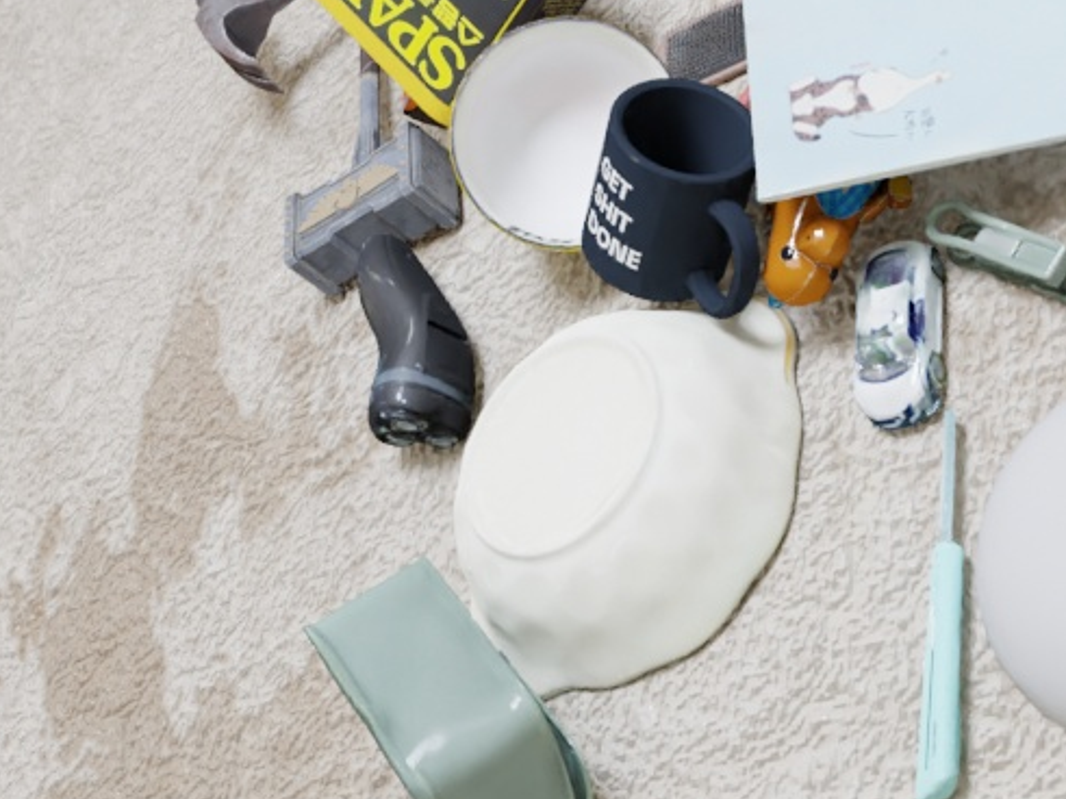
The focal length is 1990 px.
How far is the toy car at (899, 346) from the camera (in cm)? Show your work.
Opposite edges: (900, 241), (899, 429)
Physical size parallel to the image plane ≈ 8.2 cm
Apparent size = √((900 − 899)² + (429 − 241)²) = 188 px
Distance = focal length × physical size / apparent size = 1990 × 8.2 / 188 = 86.8 cm
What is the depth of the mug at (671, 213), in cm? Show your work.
Opposite edges: (671, 77), (671, 303)
Physical size parallel to the image plane ≈ 10.3 cm
Apparent size = 303 − 77 = 226 px
Distance = focal length × physical size / apparent size = 1990 × 10.3 / 226 = 90.7 cm
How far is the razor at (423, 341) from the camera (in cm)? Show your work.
Opposite edges: (400, 237), (419, 445)
Physical size parallel to the image plane ≈ 10.9 cm
Apparent size = √((419 − 400)² + (445 − 237)²) = 209 px
Distance = focal length × physical size / apparent size = 1990 × 10.9 / 209 = 103.8 cm
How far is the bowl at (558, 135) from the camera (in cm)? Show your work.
Opposite edges: (603, 22), (499, 229)
Physical size parallel to the image plane ≈ 11.7 cm
Apparent size = √((603 − 499)² + (229 − 22)²) = 232 px
Distance = focal length × physical size / apparent size = 1990 × 11.7 / 232 = 100.4 cm
